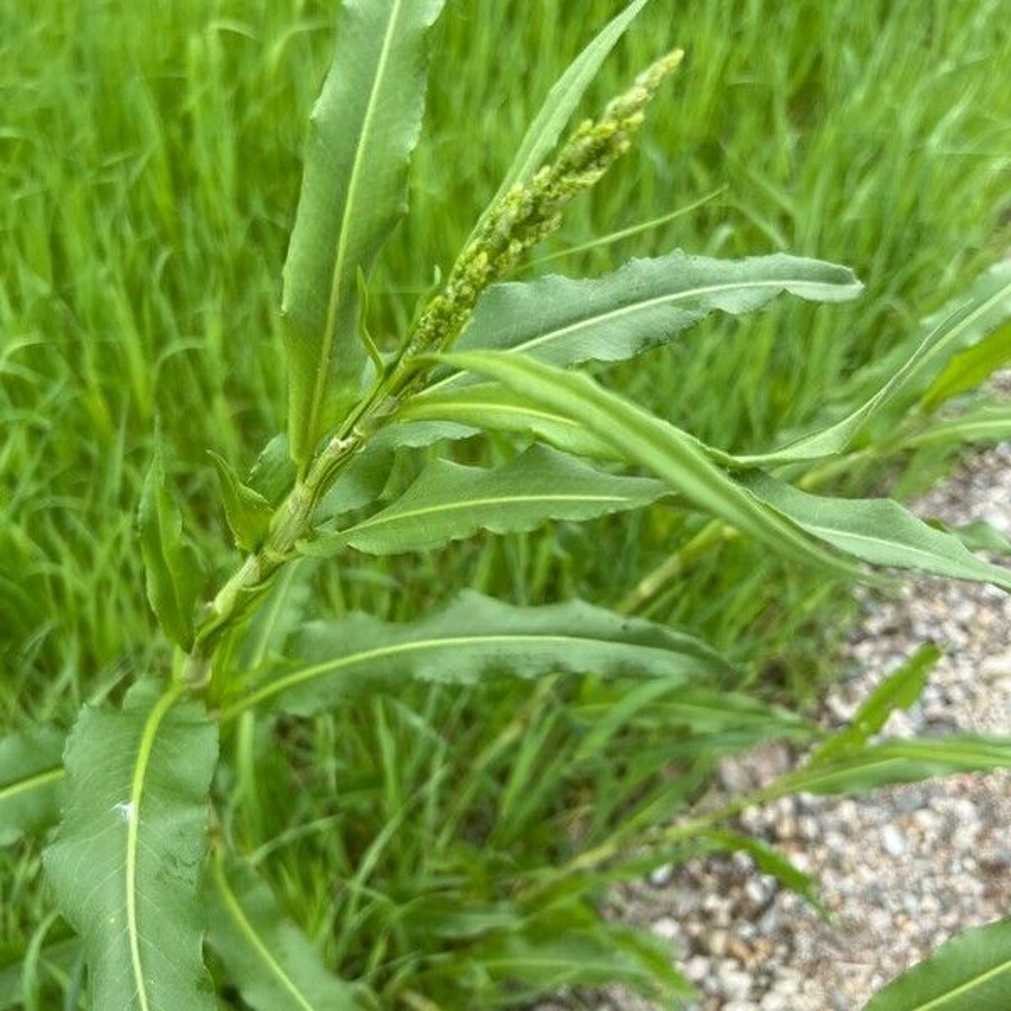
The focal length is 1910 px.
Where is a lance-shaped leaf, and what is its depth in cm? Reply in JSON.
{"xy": [476, 652], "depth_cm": 53.4}
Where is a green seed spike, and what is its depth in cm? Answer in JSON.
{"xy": [536, 208], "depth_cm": 39.8}
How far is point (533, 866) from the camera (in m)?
0.648
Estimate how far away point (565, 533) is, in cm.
67.9
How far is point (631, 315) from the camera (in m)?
0.497
